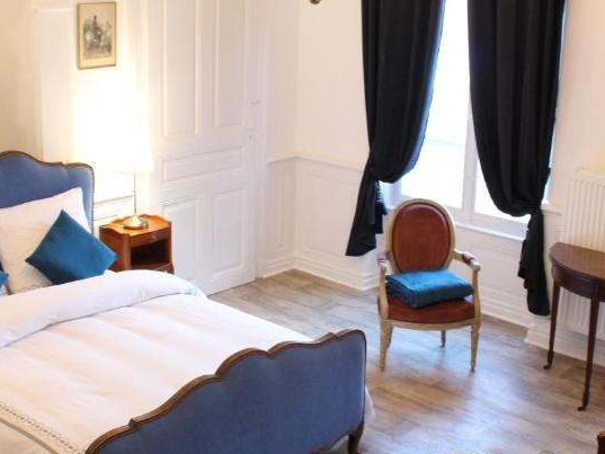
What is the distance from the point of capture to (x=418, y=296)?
18.7 feet

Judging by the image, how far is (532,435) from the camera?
17.2 feet

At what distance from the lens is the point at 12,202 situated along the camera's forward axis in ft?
18.4

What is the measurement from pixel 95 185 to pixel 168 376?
6.89ft

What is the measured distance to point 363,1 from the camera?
21.9ft

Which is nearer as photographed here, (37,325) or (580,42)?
(37,325)

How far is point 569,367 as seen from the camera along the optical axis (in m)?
6.07

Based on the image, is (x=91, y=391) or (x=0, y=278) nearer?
(x=91, y=391)

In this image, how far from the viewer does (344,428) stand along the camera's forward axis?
15.7ft

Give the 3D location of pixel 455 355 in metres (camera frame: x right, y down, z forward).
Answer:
(0.96, 0.80, 6.20)

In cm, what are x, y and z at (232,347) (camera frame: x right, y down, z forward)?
(-33, 57, 473)

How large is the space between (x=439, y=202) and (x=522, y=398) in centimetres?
170

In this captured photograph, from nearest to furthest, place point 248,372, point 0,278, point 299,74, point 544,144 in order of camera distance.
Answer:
point 248,372, point 0,278, point 544,144, point 299,74

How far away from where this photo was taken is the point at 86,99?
19.7 ft

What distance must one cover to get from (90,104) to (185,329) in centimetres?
185

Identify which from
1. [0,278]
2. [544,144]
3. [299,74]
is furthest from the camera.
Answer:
[299,74]

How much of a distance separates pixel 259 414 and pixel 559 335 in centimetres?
272

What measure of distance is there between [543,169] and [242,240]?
2260 millimetres

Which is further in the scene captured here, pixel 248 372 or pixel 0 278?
pixel 0 278

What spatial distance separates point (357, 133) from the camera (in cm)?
709

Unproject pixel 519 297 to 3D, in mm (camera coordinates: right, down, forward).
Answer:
(1446, 470, 6584)

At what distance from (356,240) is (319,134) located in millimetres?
868

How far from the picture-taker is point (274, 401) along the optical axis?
429 cm
